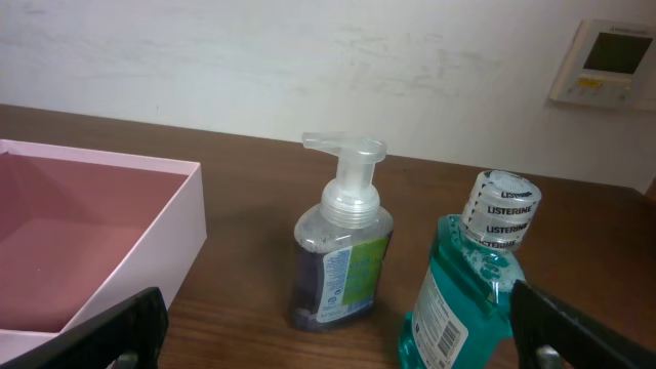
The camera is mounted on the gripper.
* **L/R of the bottle @ <342, 230> w.r.t. gripper:** right
* **remaining stroke from fingertips to the bottle @ <342, 230> (centimeters):** 12.6
